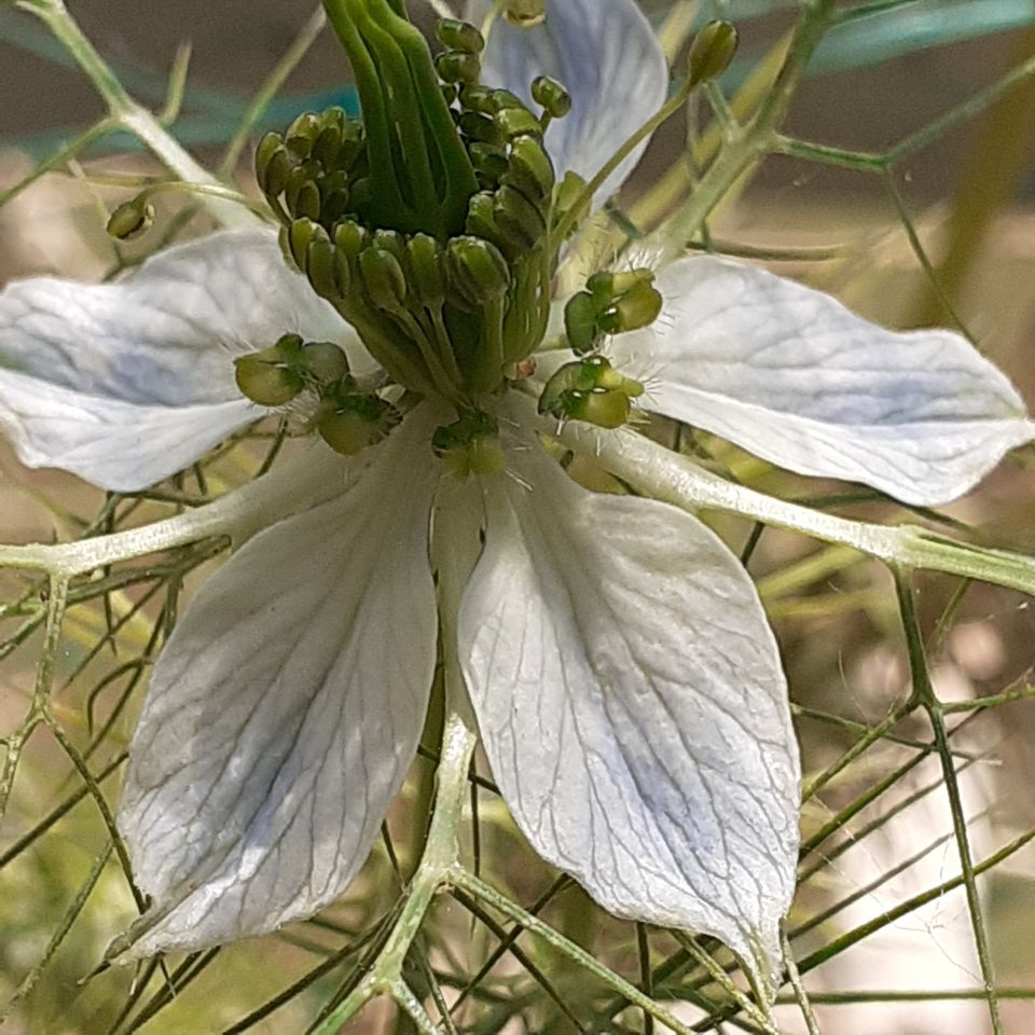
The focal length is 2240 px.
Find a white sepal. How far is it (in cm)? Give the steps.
Position in the image: (636, 707)
Opposite edges: (515, 449), (766, 979)
Apparent size = √((766 − 515)² + (979 − 449)²) = 586 px
Actual size ≈ 1.7 cm
Depth = focal length × actual size ÷ apparent size = 2240 × 1.7 ÷ 586 = 6.5 cm
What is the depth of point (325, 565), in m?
0.067
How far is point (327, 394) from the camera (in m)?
0.067
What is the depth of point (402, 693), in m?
0.066
